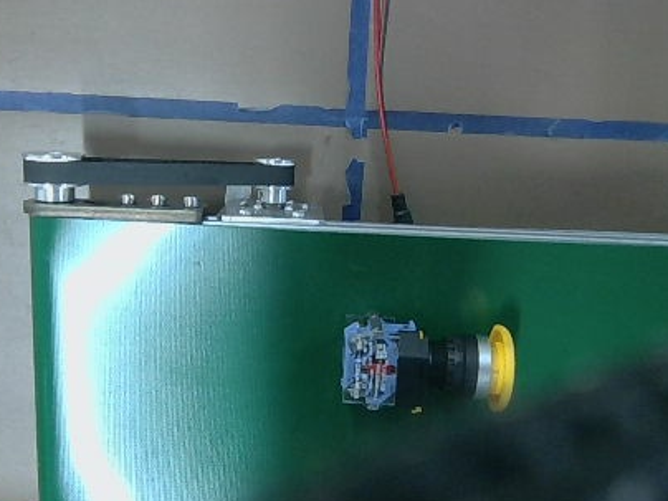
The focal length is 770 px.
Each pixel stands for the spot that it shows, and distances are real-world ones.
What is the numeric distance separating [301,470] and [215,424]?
0.048 m

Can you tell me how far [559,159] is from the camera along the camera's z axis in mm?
420

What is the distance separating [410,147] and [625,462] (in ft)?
0.909

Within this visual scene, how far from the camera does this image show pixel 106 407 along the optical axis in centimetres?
35.9

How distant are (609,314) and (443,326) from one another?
7.7 centimetres

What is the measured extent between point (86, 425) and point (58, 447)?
1.8 centimetres

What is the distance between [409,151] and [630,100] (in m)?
0.120

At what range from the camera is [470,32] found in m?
0.405

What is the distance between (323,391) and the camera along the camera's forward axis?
36.3cm

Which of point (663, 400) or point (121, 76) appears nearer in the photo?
point (663, 400)

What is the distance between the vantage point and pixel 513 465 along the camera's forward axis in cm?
14.7

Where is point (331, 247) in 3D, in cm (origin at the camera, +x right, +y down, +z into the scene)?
(-0.1, -0.1, 35.0)

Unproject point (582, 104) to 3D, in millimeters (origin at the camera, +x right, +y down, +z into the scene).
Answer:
(131, -77, 415)

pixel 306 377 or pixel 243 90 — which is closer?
pixel 306 377

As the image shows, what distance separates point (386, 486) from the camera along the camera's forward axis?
0.446 ft

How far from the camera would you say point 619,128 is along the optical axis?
41.9 centimetres

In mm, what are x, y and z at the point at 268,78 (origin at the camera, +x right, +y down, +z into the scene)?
(-34, -90, 403)

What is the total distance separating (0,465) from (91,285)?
164mm

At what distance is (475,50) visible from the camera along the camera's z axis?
16.00 inches

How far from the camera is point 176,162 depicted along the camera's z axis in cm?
36.2

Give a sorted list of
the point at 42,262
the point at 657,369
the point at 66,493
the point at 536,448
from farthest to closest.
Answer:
the point at 66,493 > the point at 42,262 > the point at 657,369 > the point at 536,448

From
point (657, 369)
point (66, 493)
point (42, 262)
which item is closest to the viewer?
point (657, 369)

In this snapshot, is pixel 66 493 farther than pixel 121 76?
No
